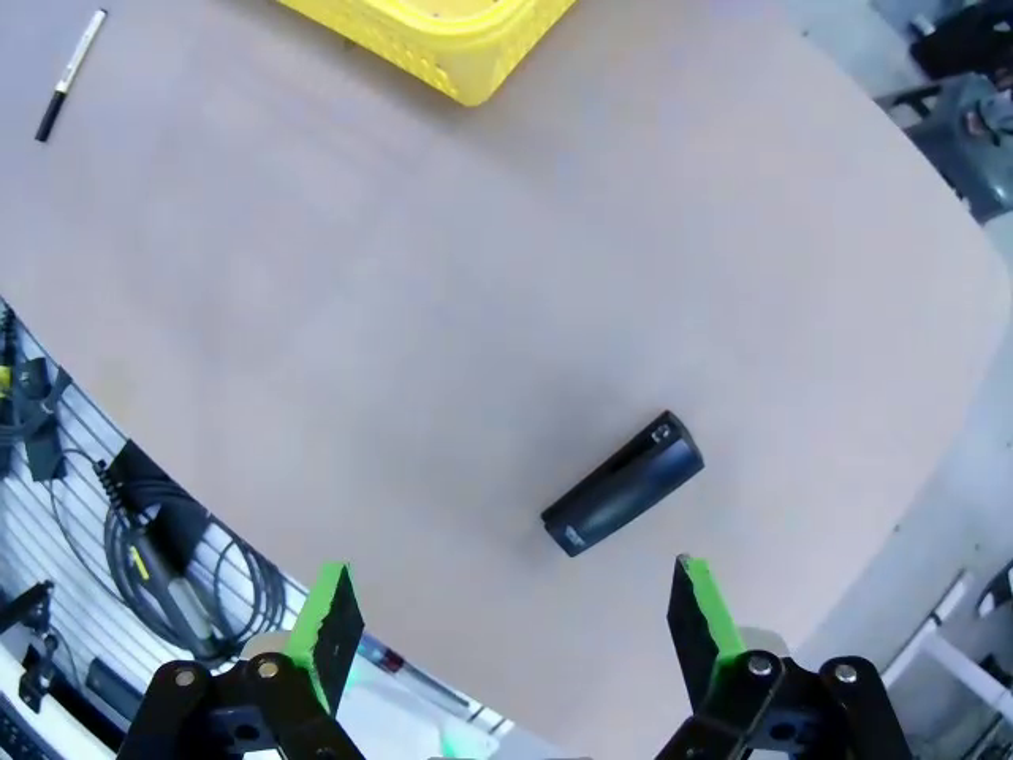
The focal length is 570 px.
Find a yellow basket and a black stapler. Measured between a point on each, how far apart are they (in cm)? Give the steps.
Yellow basket: at (428, 32), depth: about 18.5 cm
Black stapler: at (621, 483), depth: about 35.6 cm
Offset across the image: about 21.8 cm
Depth offset = 35.6 - 18.5 = 17.1 cm
Total distance = sqrt(offset across the image^2 + depth offset^2) = sqrt(21.8^2 + 17.1^2) = 27.7 cm
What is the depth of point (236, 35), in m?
0.361
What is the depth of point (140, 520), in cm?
53.9
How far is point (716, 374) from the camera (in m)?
0.393
